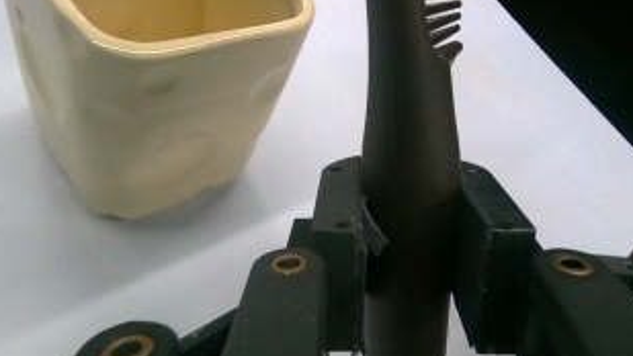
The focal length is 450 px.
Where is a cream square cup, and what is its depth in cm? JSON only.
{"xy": [162, 27], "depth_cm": 21.3}
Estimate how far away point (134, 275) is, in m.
0.19
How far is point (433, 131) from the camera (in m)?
0.09
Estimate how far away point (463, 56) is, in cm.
40.1
